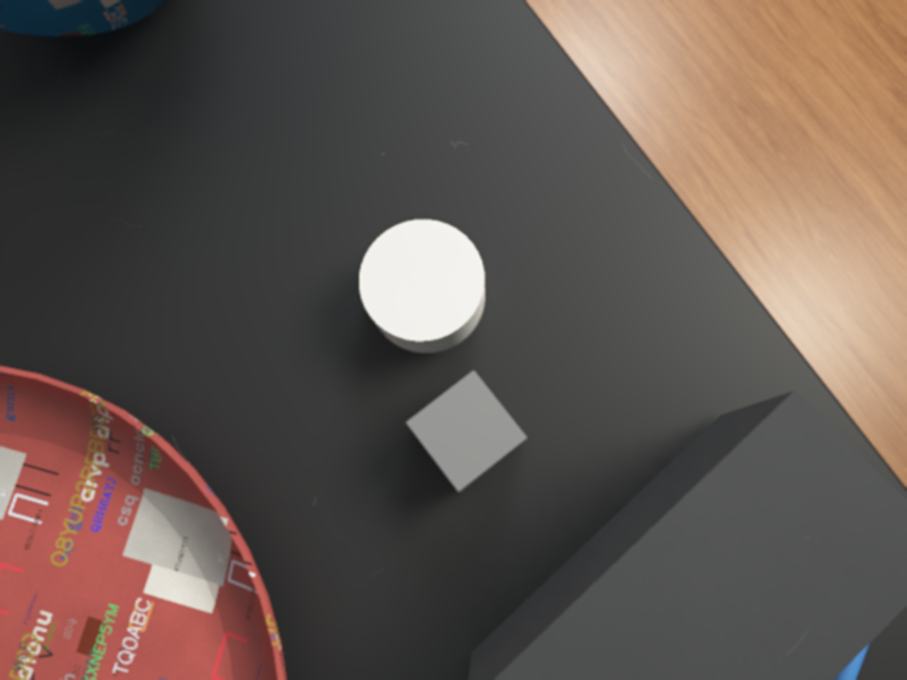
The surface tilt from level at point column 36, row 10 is 77°.
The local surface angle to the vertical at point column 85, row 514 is 90°.
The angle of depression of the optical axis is 79°.
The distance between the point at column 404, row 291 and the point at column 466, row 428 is 5.4 centimeters.
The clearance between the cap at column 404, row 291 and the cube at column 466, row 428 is 1.6 centimeters.
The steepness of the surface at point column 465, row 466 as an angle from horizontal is 0°.
